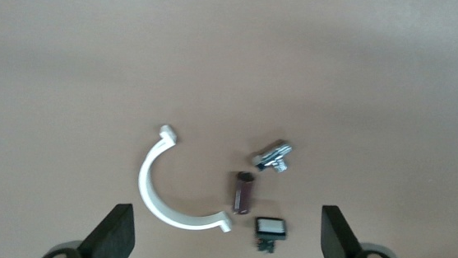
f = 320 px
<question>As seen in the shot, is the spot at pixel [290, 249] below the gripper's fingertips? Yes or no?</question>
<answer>yes</answer>
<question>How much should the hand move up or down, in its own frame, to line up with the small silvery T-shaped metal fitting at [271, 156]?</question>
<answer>down 4.6 cm</answer>
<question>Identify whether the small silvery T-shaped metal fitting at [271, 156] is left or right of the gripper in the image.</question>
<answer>right</answer>
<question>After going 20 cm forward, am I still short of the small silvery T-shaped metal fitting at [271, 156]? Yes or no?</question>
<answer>yes</answer>
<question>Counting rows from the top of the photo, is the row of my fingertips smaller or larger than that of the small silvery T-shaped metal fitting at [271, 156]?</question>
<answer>larger</answer>
